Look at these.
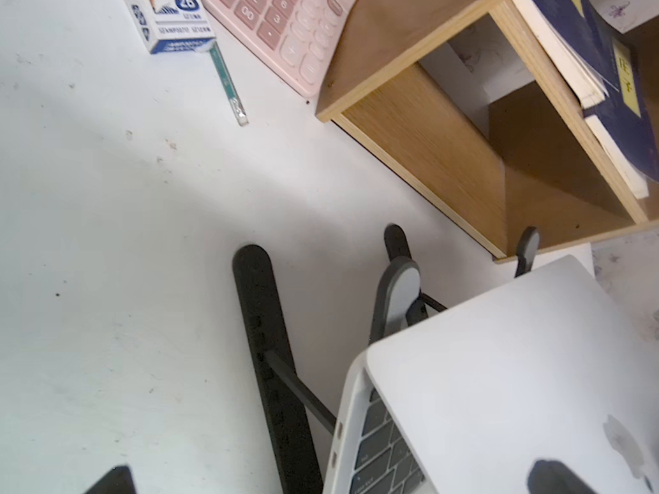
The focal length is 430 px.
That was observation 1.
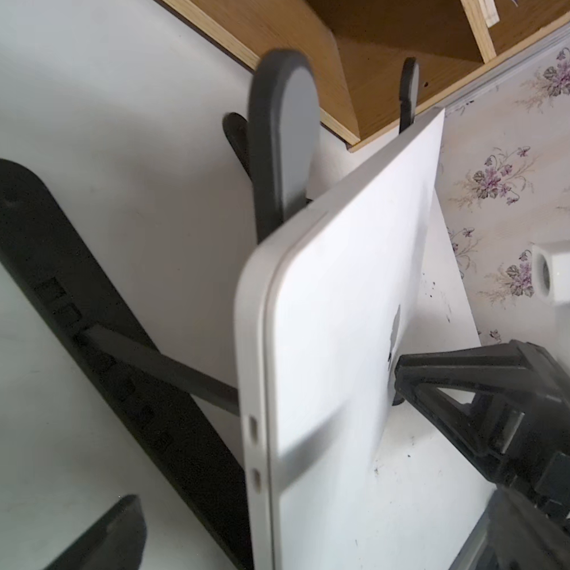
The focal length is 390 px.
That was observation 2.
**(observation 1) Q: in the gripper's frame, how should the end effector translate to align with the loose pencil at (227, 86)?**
84 mm left, 39 mm up

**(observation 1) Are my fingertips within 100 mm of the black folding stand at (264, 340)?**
no

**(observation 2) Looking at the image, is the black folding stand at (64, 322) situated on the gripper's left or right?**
left

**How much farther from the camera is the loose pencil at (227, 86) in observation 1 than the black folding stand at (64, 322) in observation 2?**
172 mm

